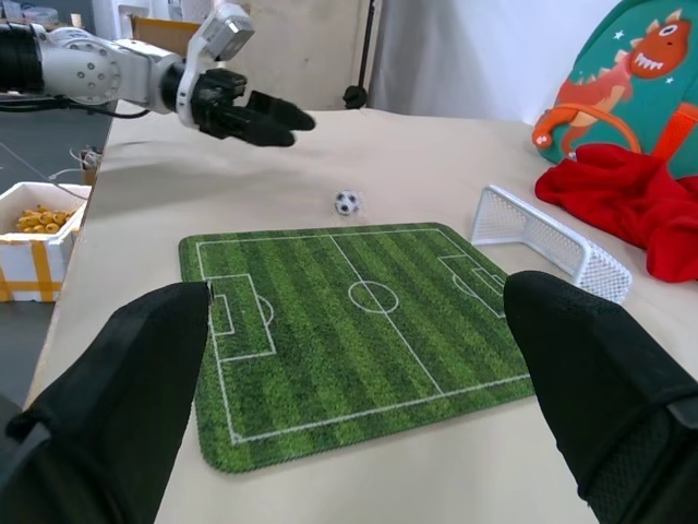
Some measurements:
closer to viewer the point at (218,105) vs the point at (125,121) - The point at (218,105).
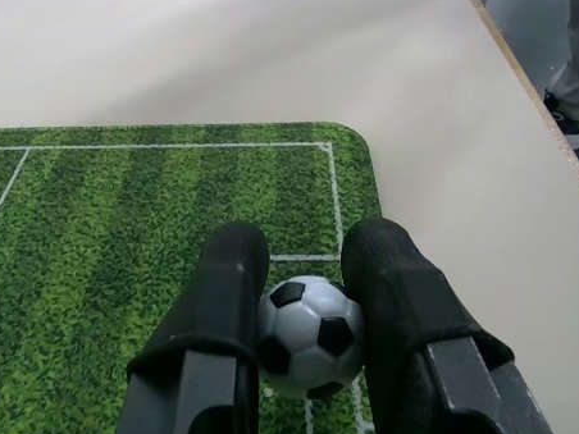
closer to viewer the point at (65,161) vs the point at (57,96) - The point at (65,161).
